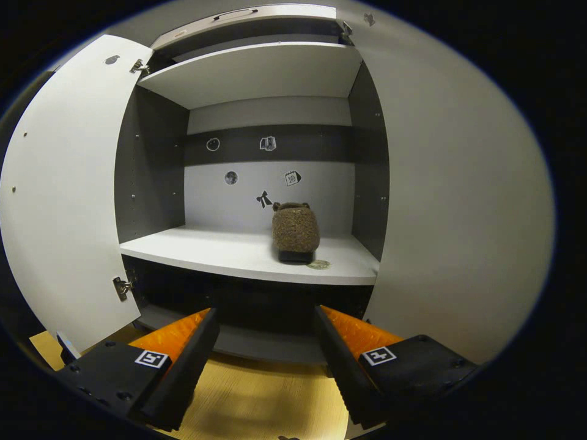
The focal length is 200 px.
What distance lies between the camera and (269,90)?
428 mm

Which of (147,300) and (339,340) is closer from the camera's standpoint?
(339,340)

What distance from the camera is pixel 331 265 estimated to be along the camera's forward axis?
27.7cm

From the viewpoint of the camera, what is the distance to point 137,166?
1.051ft

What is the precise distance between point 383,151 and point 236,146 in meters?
0.391

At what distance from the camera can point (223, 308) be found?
0.405 meters

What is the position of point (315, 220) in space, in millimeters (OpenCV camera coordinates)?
(32, 0, 288)

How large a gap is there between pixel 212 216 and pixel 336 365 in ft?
1.754

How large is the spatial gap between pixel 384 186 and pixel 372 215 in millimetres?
81

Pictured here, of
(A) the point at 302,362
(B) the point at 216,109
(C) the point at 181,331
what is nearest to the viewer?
(C) the point at 181,331

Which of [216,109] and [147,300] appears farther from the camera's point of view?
[216,109]

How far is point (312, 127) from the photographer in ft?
1.561

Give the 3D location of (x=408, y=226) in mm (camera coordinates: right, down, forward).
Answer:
(117, 6, 174)

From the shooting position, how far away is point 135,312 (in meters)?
0.279

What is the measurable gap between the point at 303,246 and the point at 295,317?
24.6 centimetres

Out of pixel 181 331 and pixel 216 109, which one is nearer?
pixel 181 331

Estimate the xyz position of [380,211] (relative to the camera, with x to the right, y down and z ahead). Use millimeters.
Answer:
(146, -17, 305)

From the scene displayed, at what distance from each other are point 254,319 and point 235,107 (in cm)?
65.2

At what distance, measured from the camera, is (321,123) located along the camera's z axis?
472 mm

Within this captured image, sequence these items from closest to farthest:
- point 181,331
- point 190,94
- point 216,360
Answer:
point 181,331 < point 216,360 < point 190,94

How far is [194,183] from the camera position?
20.35 inches

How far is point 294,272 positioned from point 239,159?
0.396 metres

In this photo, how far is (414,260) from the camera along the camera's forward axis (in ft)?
0.511
